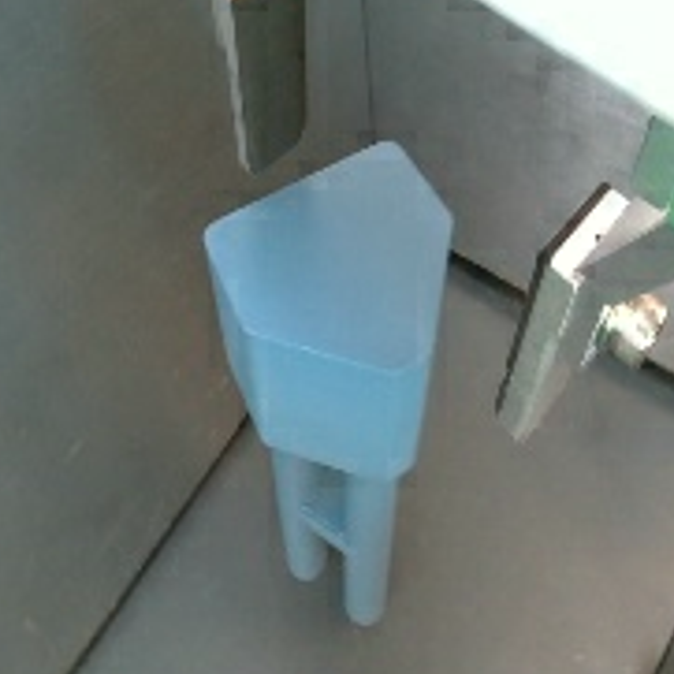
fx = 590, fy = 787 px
Input: I'd like the distance from the camera to the spot at pixel x=441, y=660. Measure in cm.
Output: 24.8 centimetres
Input: Report the depth value at the spot at pixel x=575, y=672. Measure in cm.
Output: 24.5 centimetres
Input: Is the spot at pixel x=545, y=340 nearer to the camera than the spot at pixel x=9, y=188, or the other way round?
Output: the spot at pixel x=545, y=340
Input: Camera distance of the spot at pixel x=526, y=91? Measure in cm.
Output: 33.3 centimetres
Input: Depth estimate for the spot at pixel x=426, y=653, please. Measure in cm.
Output: 25.0 centimetres
Input: what is distance between the spot at pixel x=545, y=340 and the spot at pixel x=575, y=672
Measure in cm.
Output: 18.3 centimetres
